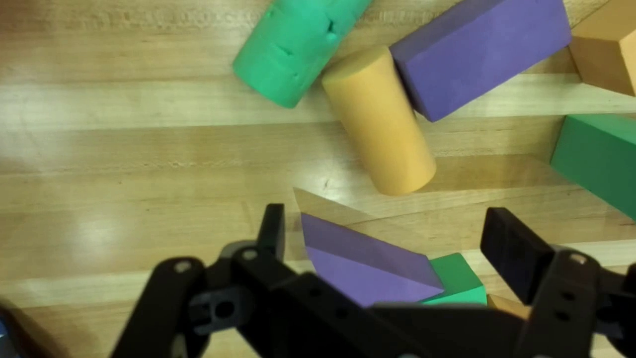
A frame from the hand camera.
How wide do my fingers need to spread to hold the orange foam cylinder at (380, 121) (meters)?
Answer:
about 0.035 m
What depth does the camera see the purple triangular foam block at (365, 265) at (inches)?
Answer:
about 9.0 in
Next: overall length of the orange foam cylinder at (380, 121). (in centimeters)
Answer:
about 8.0 cm
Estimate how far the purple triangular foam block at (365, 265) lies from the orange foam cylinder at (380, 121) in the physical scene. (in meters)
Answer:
about 0.095 m
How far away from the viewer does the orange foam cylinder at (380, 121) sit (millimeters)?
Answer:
about 181 mm
